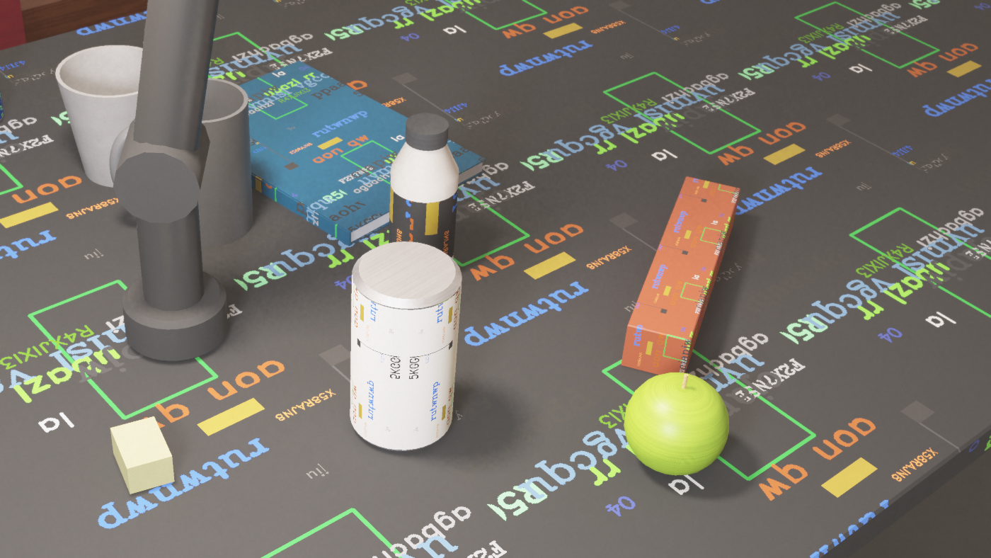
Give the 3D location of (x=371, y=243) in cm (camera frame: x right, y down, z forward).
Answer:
(-9.5, -2.7, 105.1)

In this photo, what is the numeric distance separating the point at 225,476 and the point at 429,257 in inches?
7.25

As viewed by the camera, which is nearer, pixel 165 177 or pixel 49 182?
pixel 165 177

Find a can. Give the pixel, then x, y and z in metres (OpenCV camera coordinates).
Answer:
[403,345], at (-0.054, 0.039, 0.815)

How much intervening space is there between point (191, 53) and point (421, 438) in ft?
0.899

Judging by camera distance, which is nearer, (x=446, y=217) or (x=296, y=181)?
(x=446, y=217)

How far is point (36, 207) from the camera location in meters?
1.057

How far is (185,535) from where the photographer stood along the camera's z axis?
2.633 feet

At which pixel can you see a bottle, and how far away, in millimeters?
(425,185), 961 millimeters

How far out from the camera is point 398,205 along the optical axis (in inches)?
38.56

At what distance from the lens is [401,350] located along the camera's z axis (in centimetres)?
81.7

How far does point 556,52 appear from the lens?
1329 millimetres

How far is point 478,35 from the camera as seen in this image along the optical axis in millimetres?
1344

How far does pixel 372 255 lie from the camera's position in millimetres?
831

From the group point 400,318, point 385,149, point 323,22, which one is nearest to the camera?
point 400,318

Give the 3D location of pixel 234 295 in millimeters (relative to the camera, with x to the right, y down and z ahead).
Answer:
(-188, 12, 987)

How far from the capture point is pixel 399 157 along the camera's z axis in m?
0.970

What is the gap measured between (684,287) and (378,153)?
0.301m

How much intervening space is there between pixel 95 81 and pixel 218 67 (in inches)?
6.96
